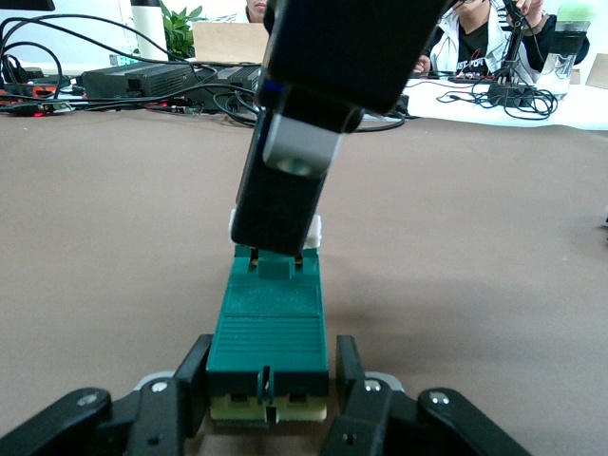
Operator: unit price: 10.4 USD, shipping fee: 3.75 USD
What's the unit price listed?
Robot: The unit price is 10.4 USD.
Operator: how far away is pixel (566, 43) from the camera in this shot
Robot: 84.2 cm
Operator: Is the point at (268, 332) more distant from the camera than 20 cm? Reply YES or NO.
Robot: NO
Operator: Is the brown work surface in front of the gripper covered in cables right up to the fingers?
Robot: No, the cables are only at the far side of the table.
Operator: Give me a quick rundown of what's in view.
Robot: A black two-fingered gripper is at the bottom, around a green plastic part with yellowish ends, and a black object reaches down to the part from above. They're over a brown tabletop with black boxes and tangled cables at the back. Two people are partly visible behind the table, along with a plant and a bottle.
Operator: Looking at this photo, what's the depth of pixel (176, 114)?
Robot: 60.6 cm
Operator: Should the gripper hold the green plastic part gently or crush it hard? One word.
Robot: Gently
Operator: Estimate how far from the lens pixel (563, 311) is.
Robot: 20.3 cm
